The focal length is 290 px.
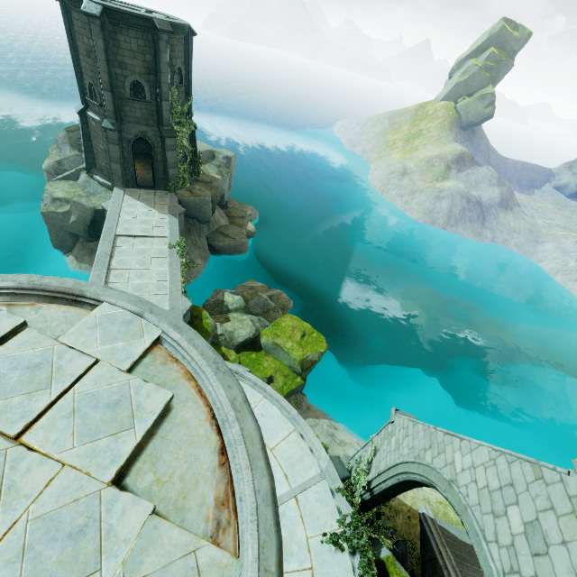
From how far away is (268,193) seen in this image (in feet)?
181

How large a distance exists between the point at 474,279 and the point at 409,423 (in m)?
35.4

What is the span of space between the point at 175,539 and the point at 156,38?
22.5m

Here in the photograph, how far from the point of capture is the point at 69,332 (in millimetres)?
3381

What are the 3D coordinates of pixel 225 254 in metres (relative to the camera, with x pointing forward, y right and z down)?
(26.00, -5.65, -3.05)

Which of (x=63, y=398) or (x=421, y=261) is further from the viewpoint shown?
(x=421, y=261)

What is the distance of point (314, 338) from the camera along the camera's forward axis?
17.4m

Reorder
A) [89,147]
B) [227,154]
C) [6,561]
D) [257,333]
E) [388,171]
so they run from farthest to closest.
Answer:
[388,171], [227,154], [89,147], [257,333], [6,561]

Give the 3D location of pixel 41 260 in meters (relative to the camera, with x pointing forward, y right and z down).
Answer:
(22.98, -19.72, -2.26)

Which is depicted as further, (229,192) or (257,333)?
(229,192)

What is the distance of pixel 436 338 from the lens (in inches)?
1323

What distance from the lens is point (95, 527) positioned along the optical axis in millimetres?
2227

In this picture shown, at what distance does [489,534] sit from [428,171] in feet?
165

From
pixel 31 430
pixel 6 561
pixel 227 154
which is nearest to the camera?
pixel 6 561

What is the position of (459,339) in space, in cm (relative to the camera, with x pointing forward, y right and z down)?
(3253, 1926, 574)

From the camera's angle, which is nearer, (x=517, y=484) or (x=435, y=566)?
(x=517, y=484)

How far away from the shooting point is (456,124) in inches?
2170

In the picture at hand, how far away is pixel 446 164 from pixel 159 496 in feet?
180

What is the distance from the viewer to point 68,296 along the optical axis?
3.77m

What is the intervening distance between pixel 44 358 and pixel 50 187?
24.6 meters

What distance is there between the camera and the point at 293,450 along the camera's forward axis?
10539 millimetres

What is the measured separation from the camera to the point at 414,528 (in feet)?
41.1

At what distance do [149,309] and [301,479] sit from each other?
9023mm
